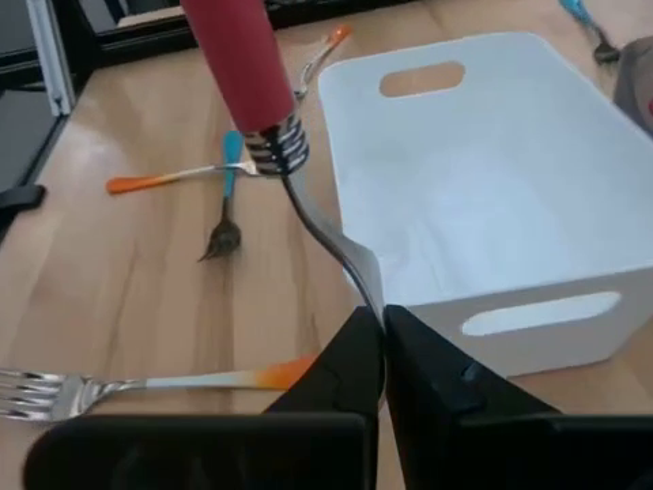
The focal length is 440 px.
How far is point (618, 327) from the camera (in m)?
0.178
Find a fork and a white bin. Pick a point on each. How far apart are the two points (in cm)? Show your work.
Fork: at (30, 396), depth ≈ 23.4 cm
White bin: at (539, 225), depth ≈ 26.4 cm
Difference across the image ≈ 30.1 cm
Depth difference = 26.4 − 23.4 = 3.0 cm
Total distance = √(difference across the image² + depth difference²) = √(30.1² + 3.0²) = 30.2 cm
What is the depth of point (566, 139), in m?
0.245
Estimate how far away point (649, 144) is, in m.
0.183
